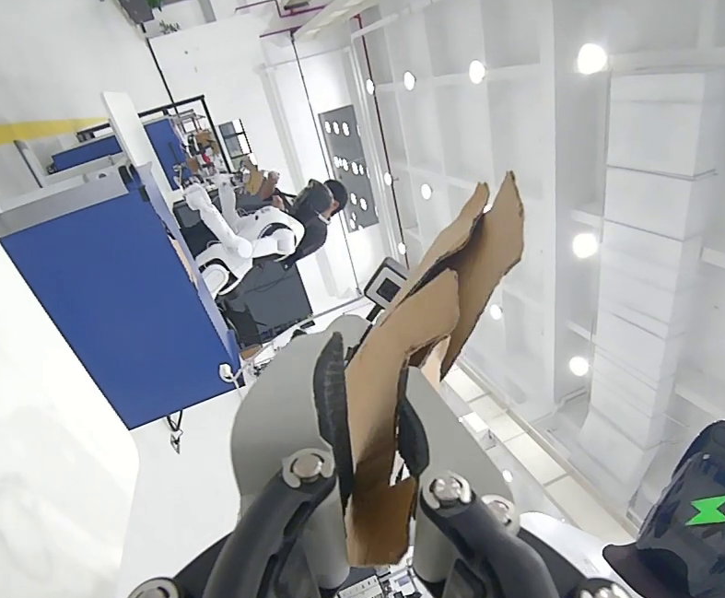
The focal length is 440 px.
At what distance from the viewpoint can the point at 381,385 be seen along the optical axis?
0.410 feet

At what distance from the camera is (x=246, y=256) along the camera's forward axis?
2.475 meters

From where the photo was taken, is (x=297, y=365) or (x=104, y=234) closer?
(x=297, y=365)

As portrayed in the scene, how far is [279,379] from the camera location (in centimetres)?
11.2

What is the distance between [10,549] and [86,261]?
89.1 cm

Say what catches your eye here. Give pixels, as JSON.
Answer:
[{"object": "carton", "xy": [415, 362]}]

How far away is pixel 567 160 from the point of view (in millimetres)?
4494

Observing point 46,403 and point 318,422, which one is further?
point 46,403

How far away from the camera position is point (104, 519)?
53.4 centimetres

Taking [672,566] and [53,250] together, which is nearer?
[672,566]

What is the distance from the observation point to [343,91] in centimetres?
788.0

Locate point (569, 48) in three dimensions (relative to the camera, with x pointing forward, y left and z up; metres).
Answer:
(4.243, -1.874, 2.258)

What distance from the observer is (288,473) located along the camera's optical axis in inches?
3.36

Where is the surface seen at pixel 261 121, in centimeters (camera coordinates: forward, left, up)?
(748.6, 158.3, 275.5)

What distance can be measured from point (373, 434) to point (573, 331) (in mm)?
5422

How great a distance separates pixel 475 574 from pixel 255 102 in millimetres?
8129

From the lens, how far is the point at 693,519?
0.479m

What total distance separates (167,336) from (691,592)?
1.249 m
